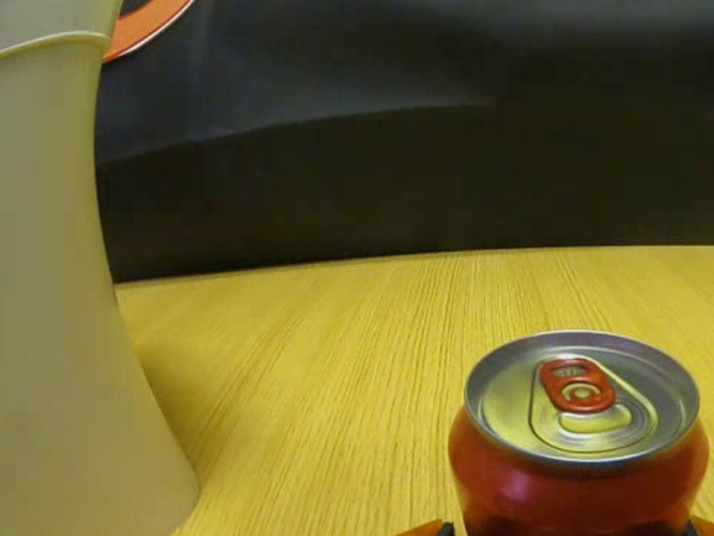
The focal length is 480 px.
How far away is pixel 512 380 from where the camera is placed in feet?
0.317

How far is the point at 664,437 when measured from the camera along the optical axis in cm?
6.8

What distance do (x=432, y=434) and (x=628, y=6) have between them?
0.471 meters

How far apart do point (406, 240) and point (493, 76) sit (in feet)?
0.702

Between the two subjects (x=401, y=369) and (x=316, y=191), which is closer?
(x=401, y=369)

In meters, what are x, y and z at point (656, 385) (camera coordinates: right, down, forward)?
(0.062, 0.028, 0.081)

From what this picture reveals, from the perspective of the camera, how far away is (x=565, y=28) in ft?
1.251

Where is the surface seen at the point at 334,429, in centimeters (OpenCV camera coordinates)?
(-1.8, 9.9, 25.1)

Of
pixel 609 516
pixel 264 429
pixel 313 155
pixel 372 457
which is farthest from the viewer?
pixel 313 155

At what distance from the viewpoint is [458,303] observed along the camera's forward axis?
1.260ft

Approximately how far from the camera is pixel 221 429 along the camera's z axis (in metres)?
0.273

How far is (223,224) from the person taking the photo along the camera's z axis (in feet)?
1.784

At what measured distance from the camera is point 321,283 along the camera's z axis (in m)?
0.487

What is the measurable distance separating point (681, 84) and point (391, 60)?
0.295m

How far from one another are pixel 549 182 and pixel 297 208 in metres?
0.270

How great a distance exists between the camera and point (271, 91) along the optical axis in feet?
1.529

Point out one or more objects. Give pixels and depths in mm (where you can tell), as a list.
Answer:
- red pop can (578, 491): 71 mm
- bin wall (8, 359)

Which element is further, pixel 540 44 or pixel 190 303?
pixel 190 303
